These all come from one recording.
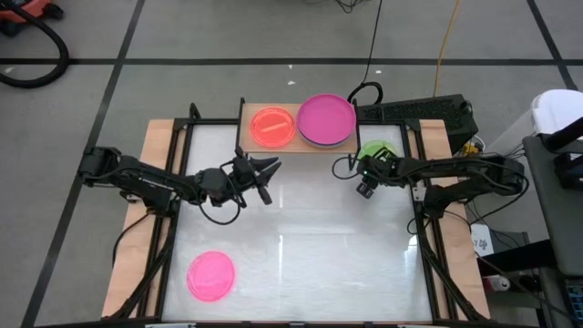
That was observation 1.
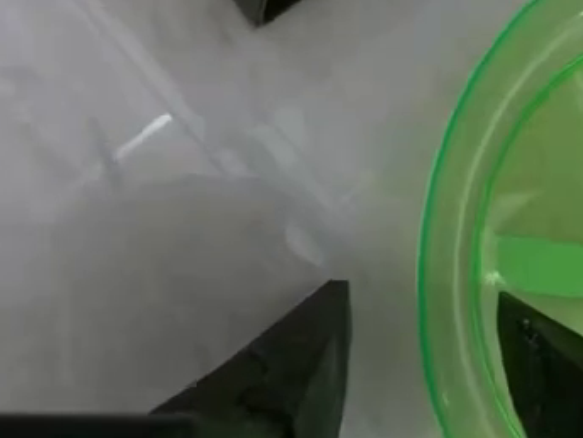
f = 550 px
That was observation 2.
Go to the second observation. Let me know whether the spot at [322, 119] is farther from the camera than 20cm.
no

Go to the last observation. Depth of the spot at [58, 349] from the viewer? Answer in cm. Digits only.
9.2

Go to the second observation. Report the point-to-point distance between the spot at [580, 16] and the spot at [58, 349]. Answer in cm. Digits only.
11.7

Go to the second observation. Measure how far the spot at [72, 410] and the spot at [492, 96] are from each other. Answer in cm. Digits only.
9.2

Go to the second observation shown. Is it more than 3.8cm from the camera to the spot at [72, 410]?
yes

